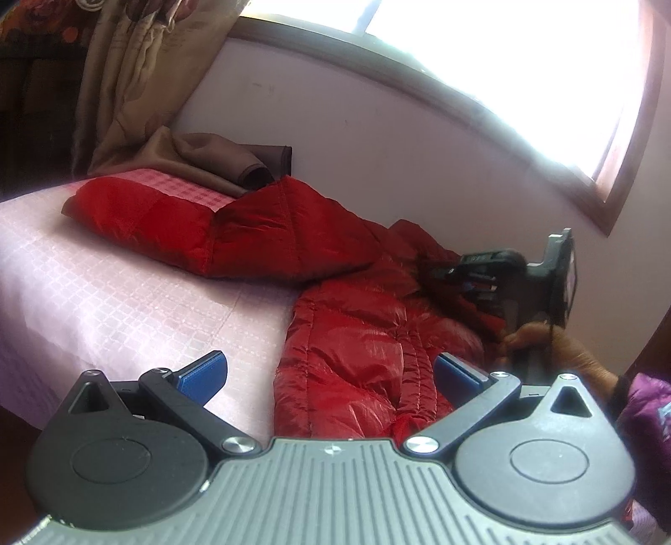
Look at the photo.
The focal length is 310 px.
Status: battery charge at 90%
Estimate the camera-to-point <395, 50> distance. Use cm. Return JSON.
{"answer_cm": 64.4}

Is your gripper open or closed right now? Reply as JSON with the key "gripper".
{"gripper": "open"}

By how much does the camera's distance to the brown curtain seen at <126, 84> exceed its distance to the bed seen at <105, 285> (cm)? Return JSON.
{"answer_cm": 28.0}

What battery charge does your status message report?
90% charge

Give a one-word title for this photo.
Bedroom

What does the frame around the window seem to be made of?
The window frame seems to be made of brown wood.

